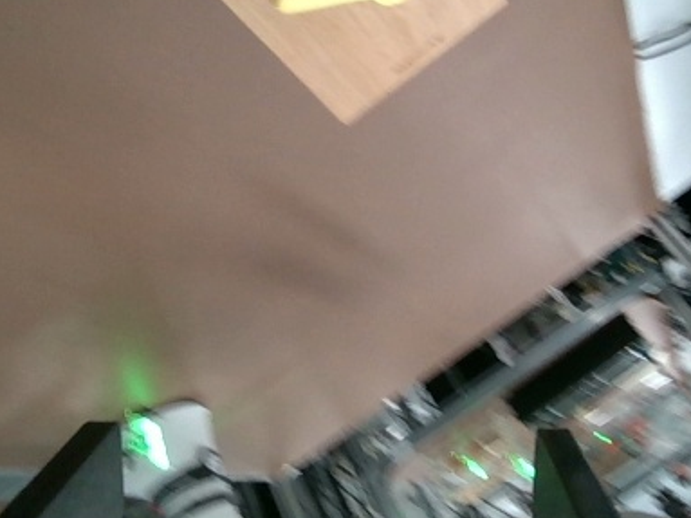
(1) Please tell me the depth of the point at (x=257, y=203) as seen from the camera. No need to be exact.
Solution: 90 cm
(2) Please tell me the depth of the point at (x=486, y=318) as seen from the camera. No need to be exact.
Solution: 169 cm
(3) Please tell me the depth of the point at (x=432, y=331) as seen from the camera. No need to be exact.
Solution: 157 cm
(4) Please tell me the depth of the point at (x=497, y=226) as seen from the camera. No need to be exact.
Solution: 130 cm
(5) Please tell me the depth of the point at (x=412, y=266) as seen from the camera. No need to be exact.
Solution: 127 cm
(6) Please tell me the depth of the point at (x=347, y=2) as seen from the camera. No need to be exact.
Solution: 68 cm
